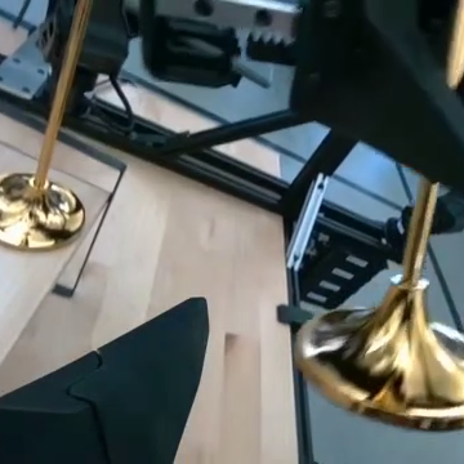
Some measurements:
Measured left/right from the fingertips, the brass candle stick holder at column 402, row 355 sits 2 cm right.
